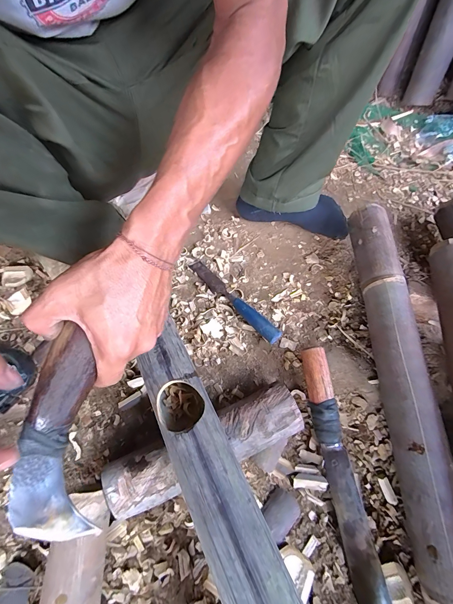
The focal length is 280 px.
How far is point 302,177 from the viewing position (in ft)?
1.54

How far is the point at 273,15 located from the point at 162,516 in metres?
0.56

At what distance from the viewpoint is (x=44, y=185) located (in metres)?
0.23

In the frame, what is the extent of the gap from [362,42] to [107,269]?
383 mm

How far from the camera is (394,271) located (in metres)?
0.44

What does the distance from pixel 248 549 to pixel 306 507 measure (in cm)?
15.6

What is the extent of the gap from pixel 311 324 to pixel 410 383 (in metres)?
0.17

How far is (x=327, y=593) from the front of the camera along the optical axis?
34.2 centimetres

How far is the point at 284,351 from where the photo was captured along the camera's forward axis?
473 millimetres

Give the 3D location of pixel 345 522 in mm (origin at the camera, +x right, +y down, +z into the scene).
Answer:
(155, 286, 364)

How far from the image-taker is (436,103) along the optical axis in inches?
28.90

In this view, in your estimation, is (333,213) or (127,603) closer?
(127,603)

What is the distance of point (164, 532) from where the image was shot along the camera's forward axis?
37.1 cm

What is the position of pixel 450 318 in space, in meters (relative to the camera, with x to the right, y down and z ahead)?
(0.310, 0.023, 0.387)

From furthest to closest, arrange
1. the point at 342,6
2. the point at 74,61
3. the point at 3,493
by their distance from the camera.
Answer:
the point at 3,493 > the point at 342,6 > the point at 74,61

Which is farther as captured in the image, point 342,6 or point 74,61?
point 342,6

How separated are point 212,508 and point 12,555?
30.5 cm

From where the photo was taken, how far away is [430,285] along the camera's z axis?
1.464ft

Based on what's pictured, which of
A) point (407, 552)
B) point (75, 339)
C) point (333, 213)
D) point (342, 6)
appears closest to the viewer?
point (75, 339)

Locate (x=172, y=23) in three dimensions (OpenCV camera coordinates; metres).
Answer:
(-0.055, -0.282, 0.283)

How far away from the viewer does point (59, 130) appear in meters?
0.22

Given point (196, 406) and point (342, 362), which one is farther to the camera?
point (342, 362)

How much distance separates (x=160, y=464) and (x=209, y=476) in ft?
0.31
